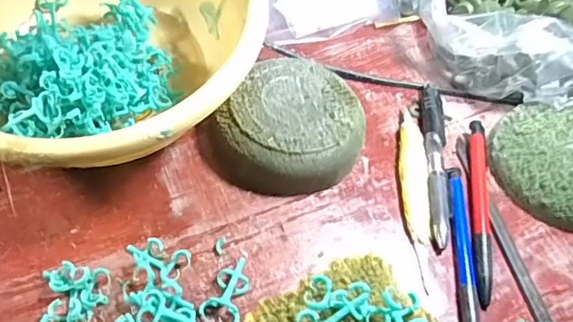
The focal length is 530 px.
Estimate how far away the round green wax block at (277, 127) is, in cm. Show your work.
Opposite edges: (206, 129), (366, 129)
Real span across the view ≈ 11.3 cm
Apparent span = 366 − 206 = 160 px
Depth = focal length × real span ÷ apparent span = 530 × 11.3 ÷ 160 = 37.4 cm
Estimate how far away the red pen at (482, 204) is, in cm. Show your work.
Opposite edges: (475, 120), (485, 309)
Real span across the view ≈ 12.8 cm
Apparent span = √((485 − 475)² + (309 − 120)²) = 189 px
Depth = focal length × real span ÷ apparent span = 530 × 12.8 ÷ 189 = 35.9 cm
